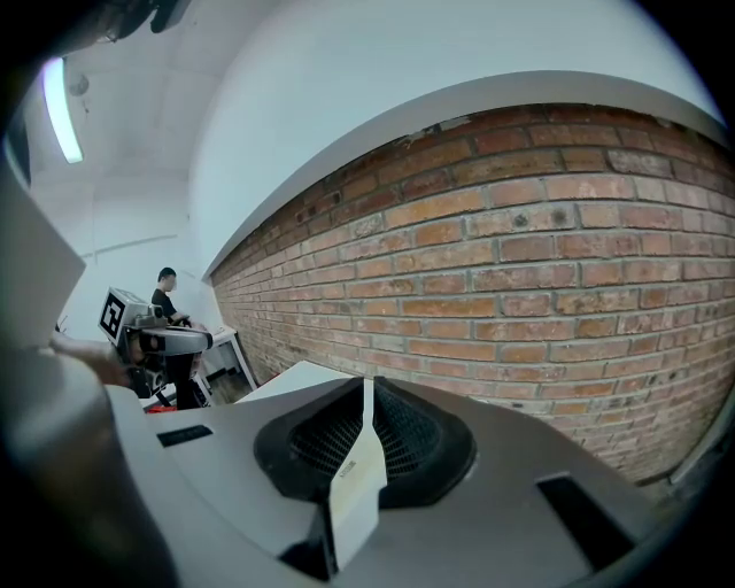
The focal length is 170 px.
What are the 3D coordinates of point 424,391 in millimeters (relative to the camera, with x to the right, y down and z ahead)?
(31, 54, 87)

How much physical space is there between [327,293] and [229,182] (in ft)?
2.437

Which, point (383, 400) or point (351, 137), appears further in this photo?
point (351, 137)

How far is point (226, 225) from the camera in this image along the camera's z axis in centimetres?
72.2

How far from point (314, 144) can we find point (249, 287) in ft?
3.460

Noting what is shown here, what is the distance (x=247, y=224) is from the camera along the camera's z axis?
64.8 cm

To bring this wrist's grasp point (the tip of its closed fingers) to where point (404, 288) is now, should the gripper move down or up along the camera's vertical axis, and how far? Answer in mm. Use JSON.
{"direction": "up", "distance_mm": 67}

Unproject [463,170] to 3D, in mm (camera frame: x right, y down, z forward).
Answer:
(207, -267, 302)

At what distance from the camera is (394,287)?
470 mm

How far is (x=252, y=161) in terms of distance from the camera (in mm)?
473

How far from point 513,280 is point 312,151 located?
0.533 metres

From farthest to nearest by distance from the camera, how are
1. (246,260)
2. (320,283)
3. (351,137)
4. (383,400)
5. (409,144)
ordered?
(246,260) → (320,283) → (409,144) → (351,137) → (383,400)

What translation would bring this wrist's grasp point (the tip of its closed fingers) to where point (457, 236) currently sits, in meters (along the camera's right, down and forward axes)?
(0.207, -0.182, 0.245)

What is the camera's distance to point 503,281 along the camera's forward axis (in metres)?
0.319

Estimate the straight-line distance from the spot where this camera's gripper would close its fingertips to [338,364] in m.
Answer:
0.652

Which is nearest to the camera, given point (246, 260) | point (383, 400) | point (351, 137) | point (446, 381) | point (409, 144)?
point (383, 400)

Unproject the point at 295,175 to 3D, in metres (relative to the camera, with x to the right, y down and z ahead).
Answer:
(-0.191, -0.317, 0.393)

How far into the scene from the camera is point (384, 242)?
0.453 m

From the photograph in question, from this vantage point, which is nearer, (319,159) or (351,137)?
(351,137)

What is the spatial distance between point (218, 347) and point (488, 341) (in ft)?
9.951

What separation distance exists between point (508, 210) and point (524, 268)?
0.404ft

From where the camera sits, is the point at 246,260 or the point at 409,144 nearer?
the point at 409,144

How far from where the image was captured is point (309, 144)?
1.071 ft

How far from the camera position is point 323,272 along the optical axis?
61.1cm

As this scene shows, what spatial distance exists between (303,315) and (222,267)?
53.95 inches

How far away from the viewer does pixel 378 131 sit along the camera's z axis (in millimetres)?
281

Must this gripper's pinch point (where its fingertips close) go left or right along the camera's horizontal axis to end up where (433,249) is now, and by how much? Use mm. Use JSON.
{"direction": "right", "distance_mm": 162}
